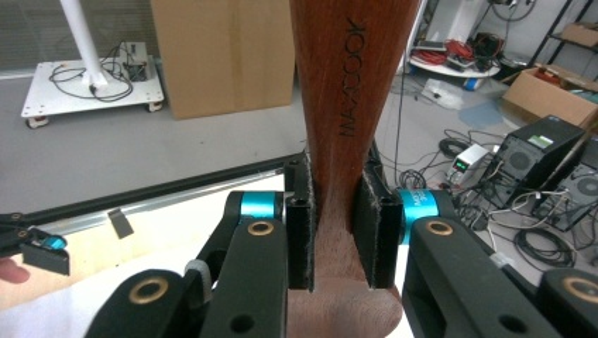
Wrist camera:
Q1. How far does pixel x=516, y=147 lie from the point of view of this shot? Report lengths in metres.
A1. 1.32 m.

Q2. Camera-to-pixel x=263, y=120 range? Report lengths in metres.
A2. 1.85 m.

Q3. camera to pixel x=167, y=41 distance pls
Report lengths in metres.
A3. 1.48 m.

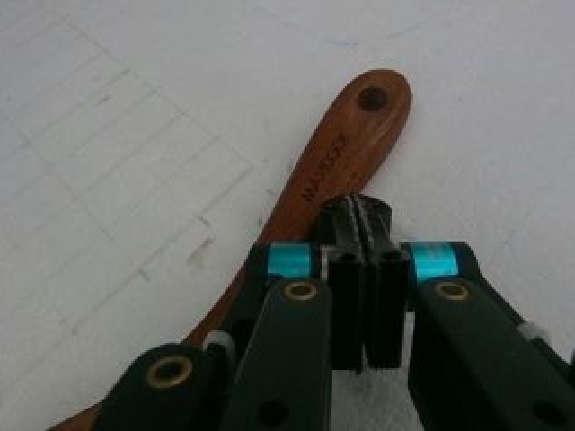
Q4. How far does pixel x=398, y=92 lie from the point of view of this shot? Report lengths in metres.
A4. 0.11 m.

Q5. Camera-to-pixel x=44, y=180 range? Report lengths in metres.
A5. 0.14 m.

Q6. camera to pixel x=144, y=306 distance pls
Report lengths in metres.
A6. 0.11 m.

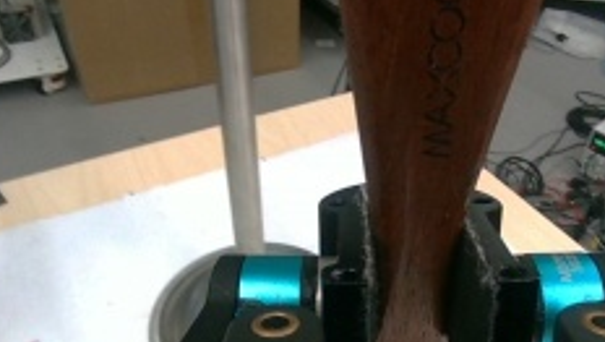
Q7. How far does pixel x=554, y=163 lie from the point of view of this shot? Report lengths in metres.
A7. 1.66 m.

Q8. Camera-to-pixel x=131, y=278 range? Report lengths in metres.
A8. 0.44 m.

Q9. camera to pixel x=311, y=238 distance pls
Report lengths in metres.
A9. 0.47 m.

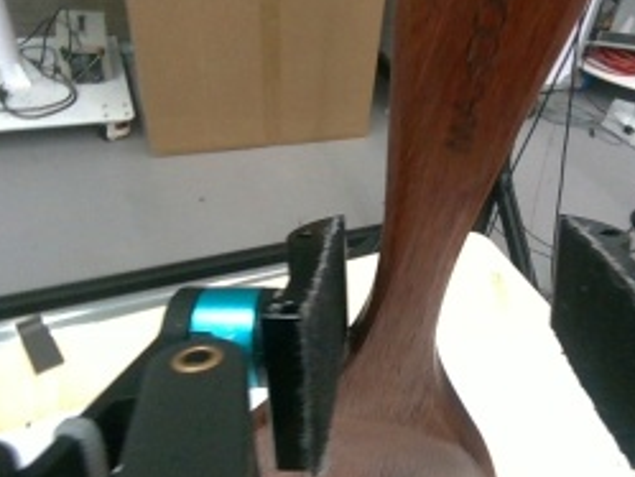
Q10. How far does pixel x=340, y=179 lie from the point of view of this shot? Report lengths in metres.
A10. 1.79 m.

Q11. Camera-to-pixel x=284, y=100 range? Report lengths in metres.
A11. 1.83 m.

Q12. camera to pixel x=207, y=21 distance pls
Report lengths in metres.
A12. 1.60 m.

